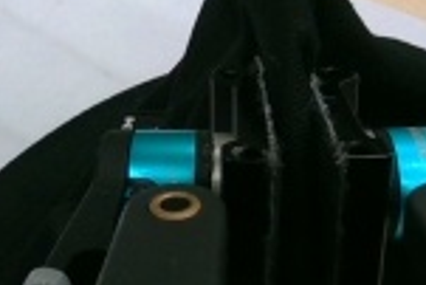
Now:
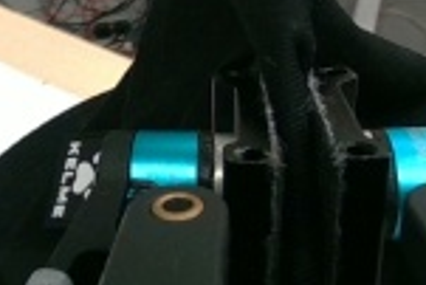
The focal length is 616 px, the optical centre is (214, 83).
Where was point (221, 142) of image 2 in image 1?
on the gripper
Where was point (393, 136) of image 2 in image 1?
on the gripper
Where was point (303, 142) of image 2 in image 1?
on the gripper
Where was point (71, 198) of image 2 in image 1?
on the gripper
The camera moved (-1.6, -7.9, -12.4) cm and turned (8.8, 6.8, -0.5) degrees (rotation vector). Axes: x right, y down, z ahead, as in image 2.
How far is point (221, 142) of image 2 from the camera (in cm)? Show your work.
Same point in image 1: it moves with the camera, so can't triangulate
Depth ≈ 8.7 cm
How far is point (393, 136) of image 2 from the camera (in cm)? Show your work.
Same point in image 1: it moves with the camera, so can't triangulate
Depth ≈ 8.6 cm
